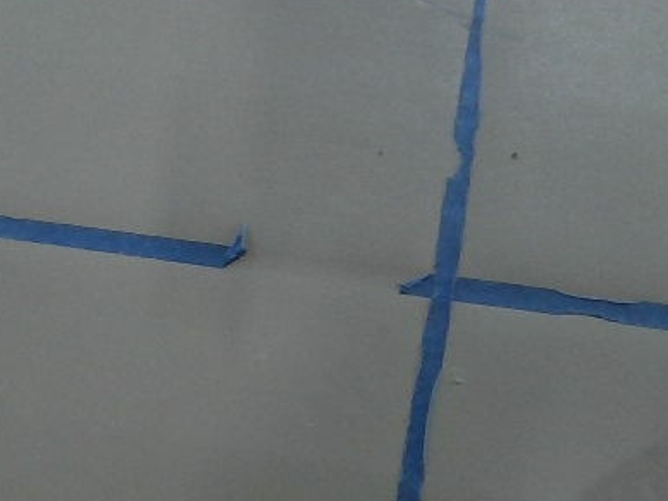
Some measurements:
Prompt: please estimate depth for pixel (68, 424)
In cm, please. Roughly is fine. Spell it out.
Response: thirty-four centimetres

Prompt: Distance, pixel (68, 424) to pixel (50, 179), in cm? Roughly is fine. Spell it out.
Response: eleven centimetres

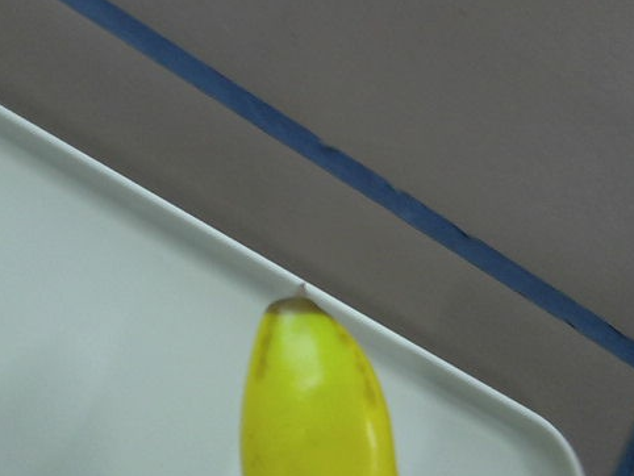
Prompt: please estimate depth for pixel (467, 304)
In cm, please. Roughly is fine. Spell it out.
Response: twenty-four centimetres

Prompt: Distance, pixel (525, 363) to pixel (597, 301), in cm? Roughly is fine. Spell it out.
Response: four centimetres

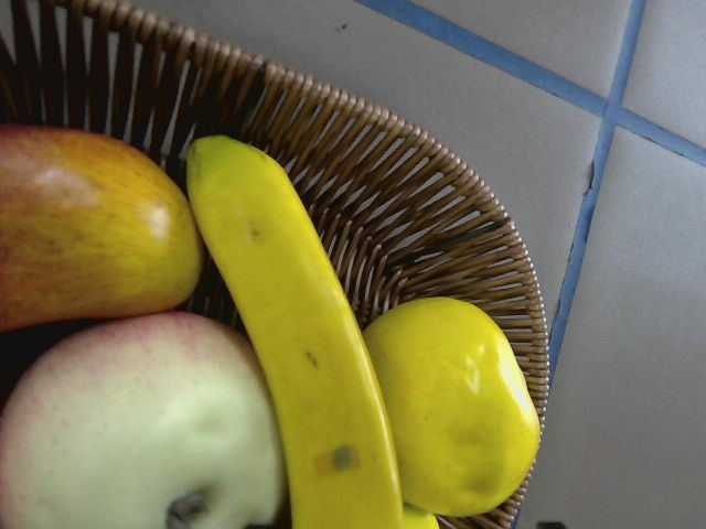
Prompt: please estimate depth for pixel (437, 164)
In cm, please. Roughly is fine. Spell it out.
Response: eighteen centimetres

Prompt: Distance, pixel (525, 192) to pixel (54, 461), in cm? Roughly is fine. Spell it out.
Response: twenty-two centimetres

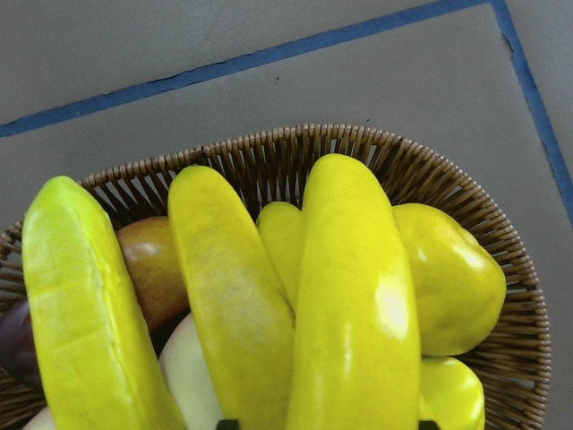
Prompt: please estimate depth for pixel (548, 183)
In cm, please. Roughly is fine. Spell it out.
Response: twenty-seven centimetres

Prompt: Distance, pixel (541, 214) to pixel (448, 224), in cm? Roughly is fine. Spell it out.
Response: eleven centimetres

